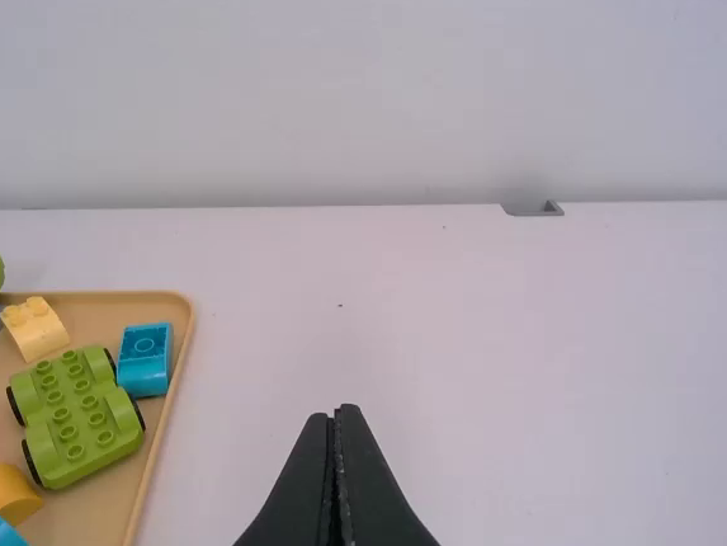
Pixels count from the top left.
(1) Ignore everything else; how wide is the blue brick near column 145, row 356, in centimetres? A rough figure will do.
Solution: 3 cm or so.
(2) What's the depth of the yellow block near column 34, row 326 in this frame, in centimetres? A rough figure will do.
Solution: The camera is 36 cm from the yellow block near column 34, row 326.
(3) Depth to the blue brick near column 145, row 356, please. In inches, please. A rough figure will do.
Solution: It's 13 in away.
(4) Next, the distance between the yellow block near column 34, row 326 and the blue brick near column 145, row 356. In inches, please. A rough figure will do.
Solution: I'd say 4 in.
